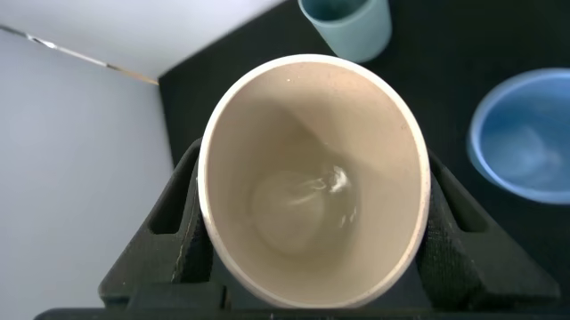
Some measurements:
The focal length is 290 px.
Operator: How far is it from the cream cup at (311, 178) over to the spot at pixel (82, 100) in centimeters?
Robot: roughly 37.0 centimetres
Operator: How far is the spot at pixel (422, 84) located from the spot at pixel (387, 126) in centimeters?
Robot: roughly 24.0 centimetres
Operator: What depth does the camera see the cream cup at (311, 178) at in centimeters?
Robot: roughly 13.6 centimetres
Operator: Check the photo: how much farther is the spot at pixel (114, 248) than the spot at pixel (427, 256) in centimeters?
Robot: roughly 25.9 centimetres
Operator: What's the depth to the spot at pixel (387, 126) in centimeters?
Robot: roughly 9.5 centimetres
